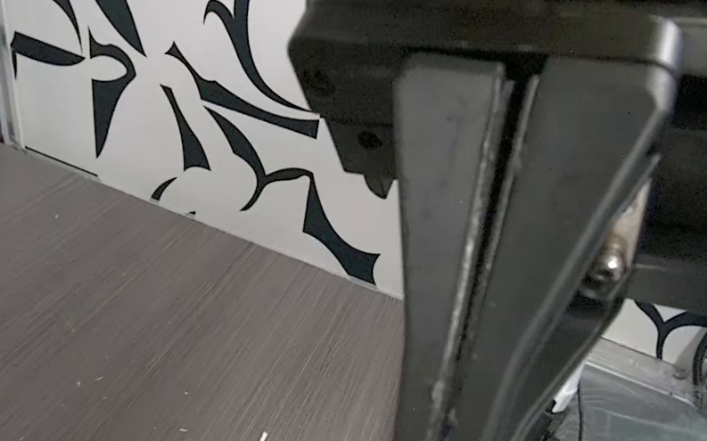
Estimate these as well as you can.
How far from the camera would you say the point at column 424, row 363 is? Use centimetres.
9.4 centimetres.
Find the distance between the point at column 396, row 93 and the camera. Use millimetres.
111 millimetres.
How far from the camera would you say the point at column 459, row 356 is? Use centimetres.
9.4 centimetres.
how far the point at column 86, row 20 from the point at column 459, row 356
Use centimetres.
85.3 centimetres.
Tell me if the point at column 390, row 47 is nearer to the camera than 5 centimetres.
No.
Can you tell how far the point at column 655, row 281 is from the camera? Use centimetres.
13.4 centimetres.
